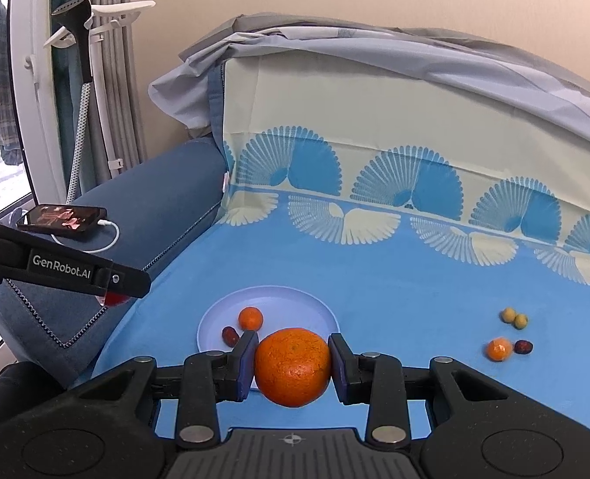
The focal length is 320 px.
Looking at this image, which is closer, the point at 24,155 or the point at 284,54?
the point at 284,54

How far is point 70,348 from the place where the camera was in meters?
0.347

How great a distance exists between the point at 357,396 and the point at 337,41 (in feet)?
2.532

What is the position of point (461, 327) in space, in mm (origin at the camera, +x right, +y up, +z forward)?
(271, -138, 466)

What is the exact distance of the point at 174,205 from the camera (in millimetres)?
620

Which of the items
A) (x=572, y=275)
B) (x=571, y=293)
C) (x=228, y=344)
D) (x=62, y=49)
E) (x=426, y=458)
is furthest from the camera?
(x=62, y=49)

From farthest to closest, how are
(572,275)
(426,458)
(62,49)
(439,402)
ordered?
(62,49), (572,275), (439,402), (426,458)

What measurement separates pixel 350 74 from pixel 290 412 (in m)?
0.700

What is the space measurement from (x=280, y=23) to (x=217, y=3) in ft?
0.963

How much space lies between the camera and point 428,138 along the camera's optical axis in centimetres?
69.4

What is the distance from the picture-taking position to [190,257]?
0.625 meters

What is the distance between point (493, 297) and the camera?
52.1 centimetres

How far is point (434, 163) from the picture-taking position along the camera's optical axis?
2.322ft

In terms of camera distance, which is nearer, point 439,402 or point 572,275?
point 439,402

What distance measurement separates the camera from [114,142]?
0.882 m

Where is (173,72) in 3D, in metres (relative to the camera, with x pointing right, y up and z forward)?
(-0.319, 0.450, 0.747)

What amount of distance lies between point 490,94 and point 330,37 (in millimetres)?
401

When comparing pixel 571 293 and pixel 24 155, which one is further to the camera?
pixel 24 155

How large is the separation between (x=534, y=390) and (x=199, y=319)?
1.724 feet

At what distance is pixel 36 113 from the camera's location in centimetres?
83.6

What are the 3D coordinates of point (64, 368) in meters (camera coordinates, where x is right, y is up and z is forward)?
(-0.308, -0.165, 0.329)

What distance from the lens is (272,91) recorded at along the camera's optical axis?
752 millimetres

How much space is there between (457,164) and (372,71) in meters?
0.296
